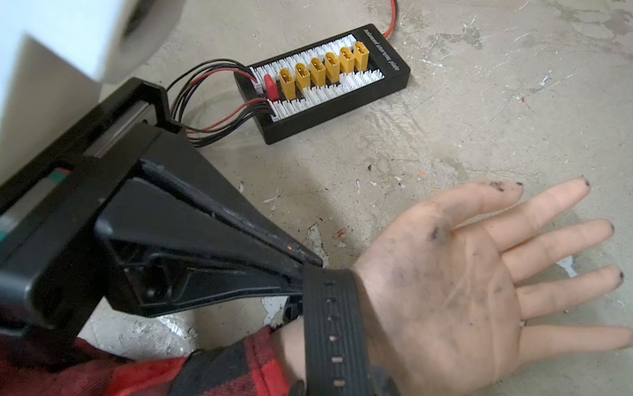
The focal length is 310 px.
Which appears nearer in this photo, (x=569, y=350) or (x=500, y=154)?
(x=569, y=350)

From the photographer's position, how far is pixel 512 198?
15.6 centimetres

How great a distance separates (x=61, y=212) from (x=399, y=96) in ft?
0.837

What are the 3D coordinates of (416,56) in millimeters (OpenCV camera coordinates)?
(100, -128, 306)

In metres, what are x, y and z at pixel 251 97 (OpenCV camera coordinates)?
(-0.052, -0.075, 0.261)

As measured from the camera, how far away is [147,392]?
11.5cm

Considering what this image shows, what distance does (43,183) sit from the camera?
0.334 feet

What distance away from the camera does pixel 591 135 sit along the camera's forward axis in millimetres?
257

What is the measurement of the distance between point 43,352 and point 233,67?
21.5 centimetres

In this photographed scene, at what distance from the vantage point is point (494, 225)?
0.506 feet

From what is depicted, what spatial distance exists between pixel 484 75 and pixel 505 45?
5.2 centimetres

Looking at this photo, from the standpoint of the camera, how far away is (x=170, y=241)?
10.5cm

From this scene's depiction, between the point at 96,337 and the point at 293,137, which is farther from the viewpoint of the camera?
the point at 293,137

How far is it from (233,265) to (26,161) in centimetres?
7.2

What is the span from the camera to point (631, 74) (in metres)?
0.291

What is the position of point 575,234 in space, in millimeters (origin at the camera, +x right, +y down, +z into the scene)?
(144, 19, 158)

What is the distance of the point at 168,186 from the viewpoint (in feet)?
0.390

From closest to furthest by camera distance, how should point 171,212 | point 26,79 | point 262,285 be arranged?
1. point 26,79
2. point 171,212
3. point 262,285

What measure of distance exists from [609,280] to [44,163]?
0.843 feet

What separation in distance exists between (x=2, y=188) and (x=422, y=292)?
0.481 ft

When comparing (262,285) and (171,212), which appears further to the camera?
(262,285)

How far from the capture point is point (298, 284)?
13.1 cm

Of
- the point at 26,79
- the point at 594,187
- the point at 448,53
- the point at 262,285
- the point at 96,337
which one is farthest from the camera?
the point at 448,53
